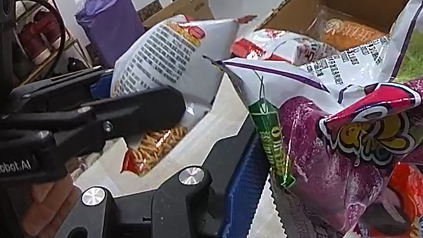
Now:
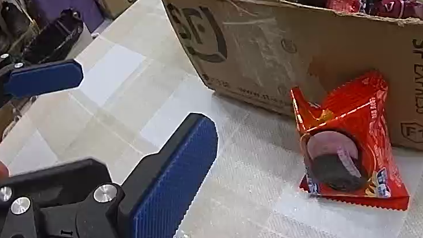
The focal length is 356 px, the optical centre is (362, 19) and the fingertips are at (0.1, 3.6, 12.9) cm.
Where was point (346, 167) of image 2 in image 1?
[391, 214]
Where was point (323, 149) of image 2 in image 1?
[369, 199]
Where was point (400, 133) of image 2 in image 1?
out of view
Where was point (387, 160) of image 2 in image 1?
out of view
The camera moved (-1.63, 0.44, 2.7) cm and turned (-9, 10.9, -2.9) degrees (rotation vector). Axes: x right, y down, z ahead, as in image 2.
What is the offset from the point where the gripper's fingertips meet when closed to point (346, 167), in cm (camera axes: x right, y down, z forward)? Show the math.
In image 1: (391, 214)
Lens distortion: too large to triangulate
Estimated depth ~ 17.8 cm
Right of the camera ~ -0.8 cm
Down from the camera ~ 7.9 cm
From the fingertips = (right, down, depth) - fingertips = (-0.8, 7.9, 17.8) - (0.1, 3.6, 12.9) = (-0.9, 4.3, 4.9) cm
Between the fingers? no
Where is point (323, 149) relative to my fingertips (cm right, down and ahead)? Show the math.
In image 1: (369, 199)
Lens distortion: too large to triangulate
Estimated depth ~ 17.5 cm
Right of the camera ~ -2.0 cm
Down from the camera ~ 6.7 cm
From the fingertips = (right, down, depth) - fingertips = (-2.0, 6.7, 17.5) - (0.1, 3.6, 12.9) = (-2.1, 3.1, 4.6) cm
Between the fingers? no
